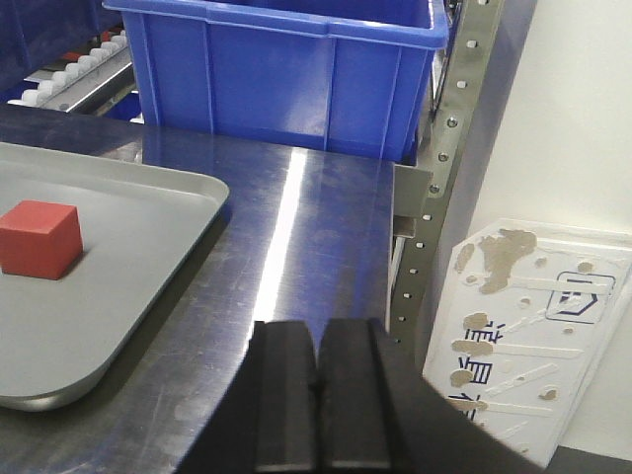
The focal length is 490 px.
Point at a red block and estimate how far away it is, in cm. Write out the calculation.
Pixel: (40, 232)
Edge pixels: (41, 202), (41, 276)
Span in pixels = 276 − 202 = 74 px
Actual span ≈ 4.9 cm
Distance from the camera = focal length × actual span / span in pixels = 490 × 4.9 / 74 = 32.4 cm
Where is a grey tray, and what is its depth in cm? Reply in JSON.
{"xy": [143, 214], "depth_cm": 39.4}
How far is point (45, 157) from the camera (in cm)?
43.4
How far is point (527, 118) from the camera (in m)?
0.712
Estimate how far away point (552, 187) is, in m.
0.755
